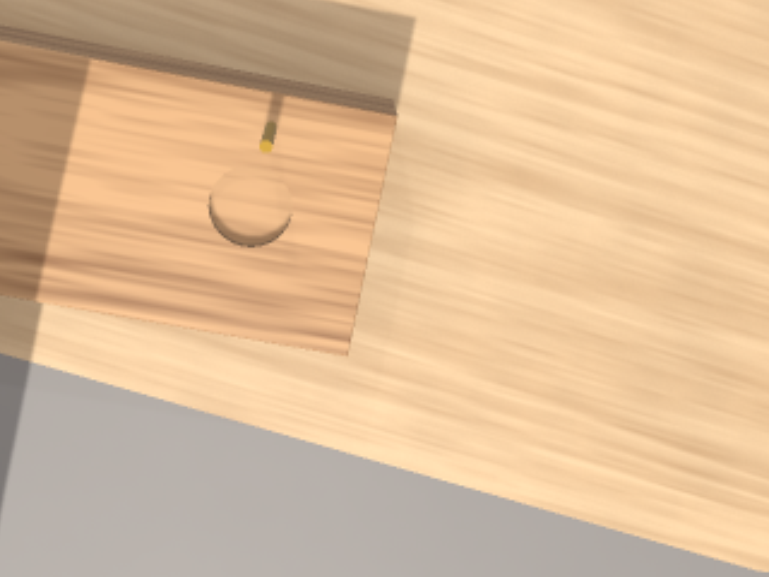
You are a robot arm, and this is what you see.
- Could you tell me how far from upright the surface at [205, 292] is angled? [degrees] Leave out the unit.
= 90
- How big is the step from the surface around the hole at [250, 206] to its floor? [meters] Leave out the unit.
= 0.004
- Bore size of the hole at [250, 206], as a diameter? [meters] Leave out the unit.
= 0.031
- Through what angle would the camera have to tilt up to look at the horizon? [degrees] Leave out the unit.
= 71
